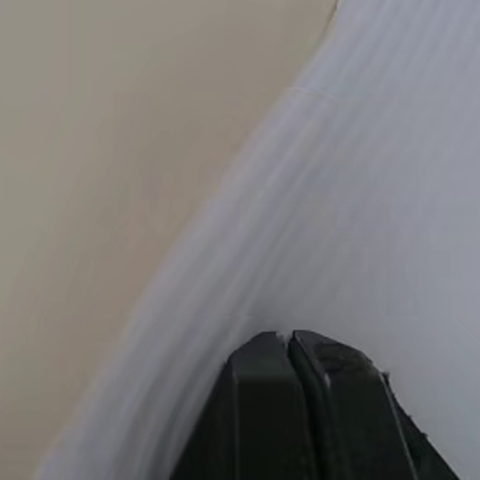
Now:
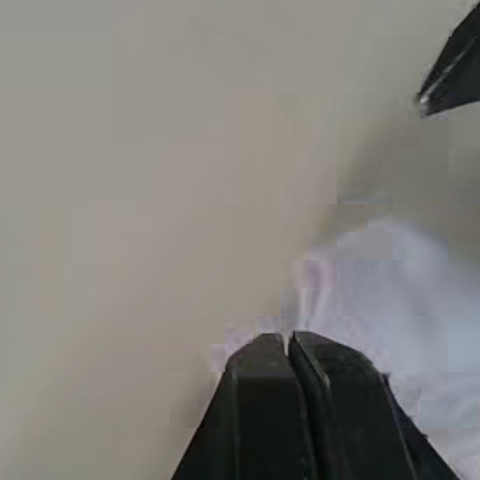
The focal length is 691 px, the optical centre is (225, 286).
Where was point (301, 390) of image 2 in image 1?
on the gripper
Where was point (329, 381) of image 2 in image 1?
on the gripper
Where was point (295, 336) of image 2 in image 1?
on the gripper
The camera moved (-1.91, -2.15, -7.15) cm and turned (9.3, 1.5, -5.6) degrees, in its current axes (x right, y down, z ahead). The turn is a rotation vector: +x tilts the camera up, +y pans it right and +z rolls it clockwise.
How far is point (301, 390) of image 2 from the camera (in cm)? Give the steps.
Match in image 1: it moves with the camera, so can't triangulate
Depth by eye ≈ 7.5 cm
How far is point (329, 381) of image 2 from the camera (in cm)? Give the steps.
Match in image 1: it moves with the camera, so can't triangulate
Depth by eye ≈ 7.5 cm
